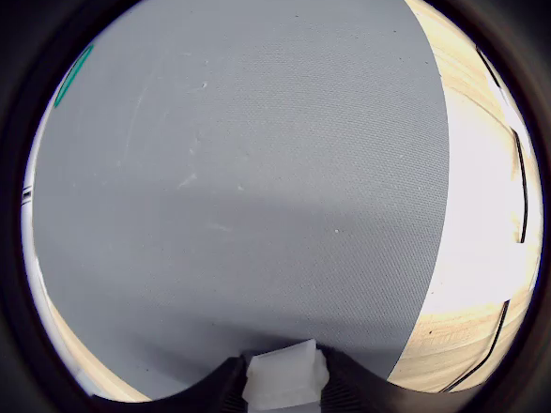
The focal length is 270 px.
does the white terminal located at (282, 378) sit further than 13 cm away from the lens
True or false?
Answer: False
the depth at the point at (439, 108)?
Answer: Approximately 6.5 cm
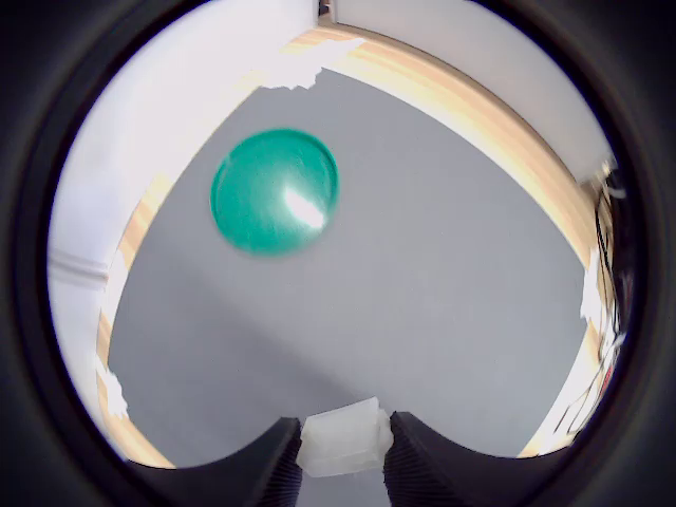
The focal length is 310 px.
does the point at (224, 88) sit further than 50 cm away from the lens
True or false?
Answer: False
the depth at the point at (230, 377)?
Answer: Approximately 16.7 cm
